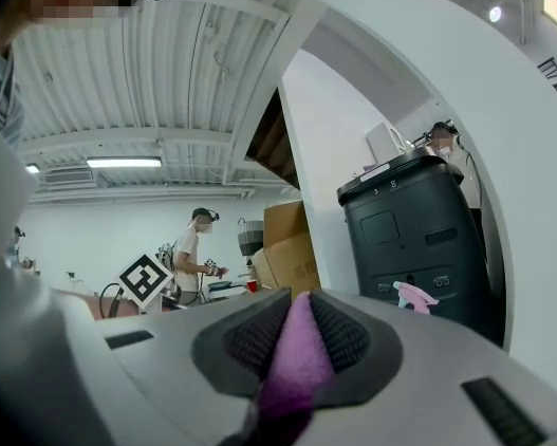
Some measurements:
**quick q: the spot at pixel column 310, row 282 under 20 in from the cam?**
no

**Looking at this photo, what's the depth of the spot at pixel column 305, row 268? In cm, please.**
105 cm

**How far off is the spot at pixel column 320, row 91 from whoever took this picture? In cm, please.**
147 cm

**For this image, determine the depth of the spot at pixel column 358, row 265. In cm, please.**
69 cm

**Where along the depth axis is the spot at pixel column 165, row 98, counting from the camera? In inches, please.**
56 in

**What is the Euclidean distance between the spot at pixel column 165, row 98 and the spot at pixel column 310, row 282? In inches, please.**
98 in

